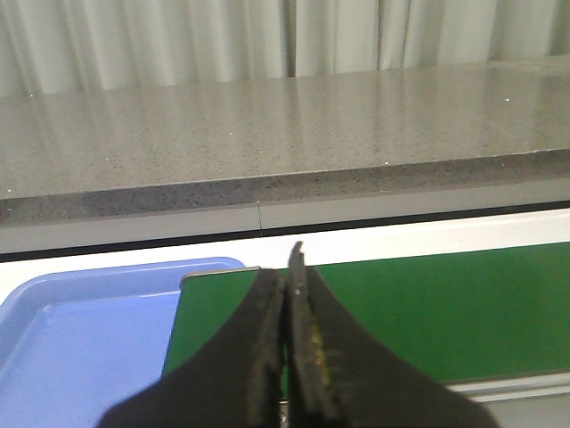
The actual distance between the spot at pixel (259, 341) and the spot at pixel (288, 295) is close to 2.9 centimetres.
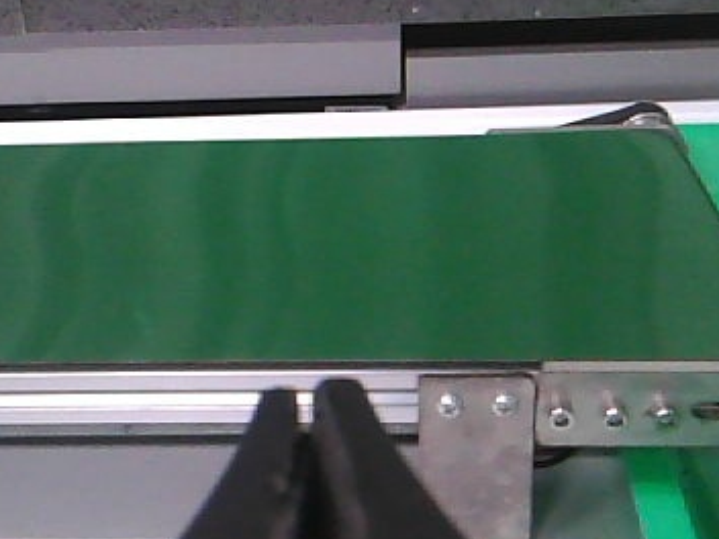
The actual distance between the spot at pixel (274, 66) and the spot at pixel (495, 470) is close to 35.8 centimetres.
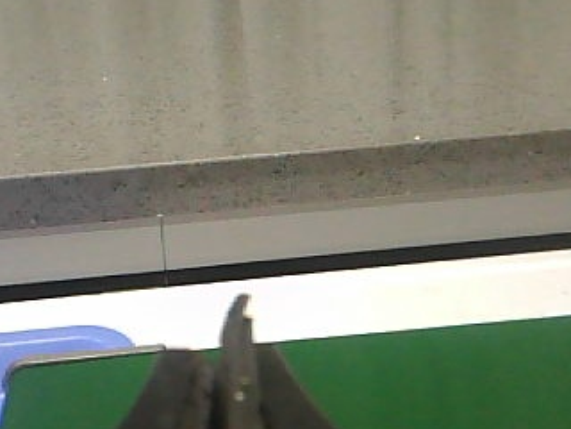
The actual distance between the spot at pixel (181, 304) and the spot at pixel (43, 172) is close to 12.9 centimetres.
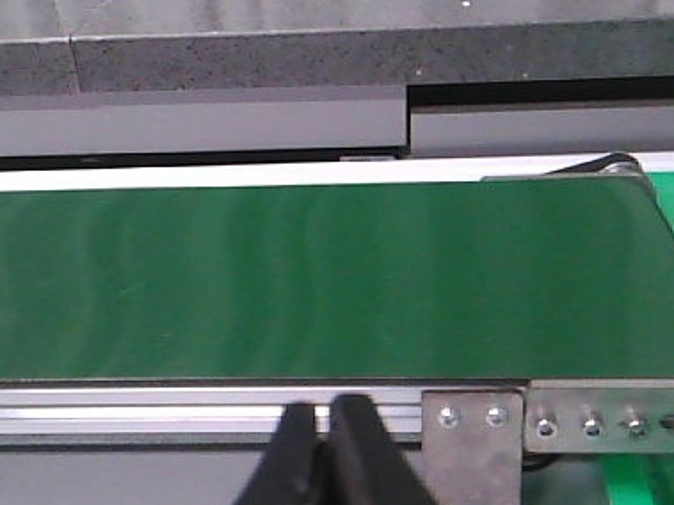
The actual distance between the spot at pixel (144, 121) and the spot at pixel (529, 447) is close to 40.6 centimetres.
